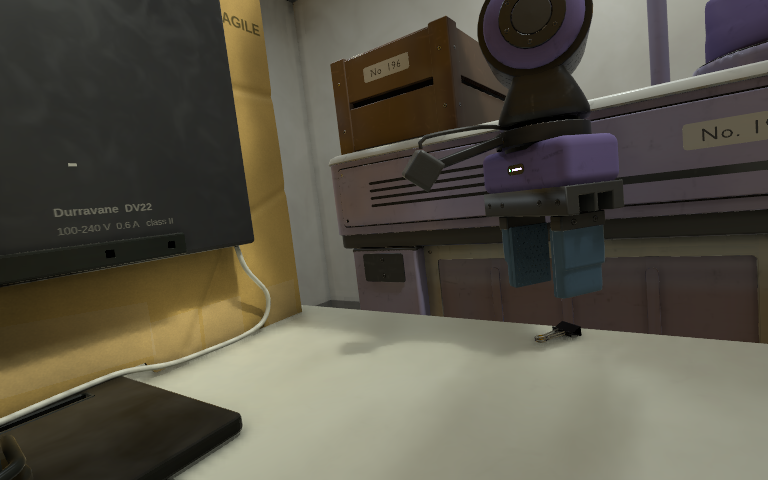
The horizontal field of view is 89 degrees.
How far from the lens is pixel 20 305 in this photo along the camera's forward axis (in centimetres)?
27.5

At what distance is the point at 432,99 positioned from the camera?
54.1 cm

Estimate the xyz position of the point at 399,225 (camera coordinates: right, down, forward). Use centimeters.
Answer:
(2.2, -2.1, 56.9)

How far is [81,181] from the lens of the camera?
27.8 cm

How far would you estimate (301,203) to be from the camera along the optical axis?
10.680 feet

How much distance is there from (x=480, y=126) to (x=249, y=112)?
11.00 inches

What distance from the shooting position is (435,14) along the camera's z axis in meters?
2.562

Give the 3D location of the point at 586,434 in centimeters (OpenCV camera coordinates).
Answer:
(10.1, 9.7, 19.6)

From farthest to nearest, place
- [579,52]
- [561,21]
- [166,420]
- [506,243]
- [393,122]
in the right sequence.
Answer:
1. [393,122]
2. [506,243]
3. [579,52]
4. [561,21]
5. [166,420]

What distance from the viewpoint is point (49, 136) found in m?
0.264

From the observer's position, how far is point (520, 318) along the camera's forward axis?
509 millimetres

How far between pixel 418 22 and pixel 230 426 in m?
2.894

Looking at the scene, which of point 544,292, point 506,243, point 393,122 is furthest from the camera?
point 393,122

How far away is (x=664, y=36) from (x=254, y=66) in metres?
0.781

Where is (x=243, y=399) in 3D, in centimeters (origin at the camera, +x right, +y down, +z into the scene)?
(-9.9, 11.3, 27.8)

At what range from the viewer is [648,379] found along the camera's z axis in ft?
0.791

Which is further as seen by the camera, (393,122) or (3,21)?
(393,122)

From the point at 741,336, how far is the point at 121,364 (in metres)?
0.570

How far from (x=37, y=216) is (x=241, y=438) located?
0.197 metres

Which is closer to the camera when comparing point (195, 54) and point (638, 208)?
point (195, 54)

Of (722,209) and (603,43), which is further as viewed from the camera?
(603,43)

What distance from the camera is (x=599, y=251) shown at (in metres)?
0.290

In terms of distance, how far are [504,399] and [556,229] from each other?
12.3cm
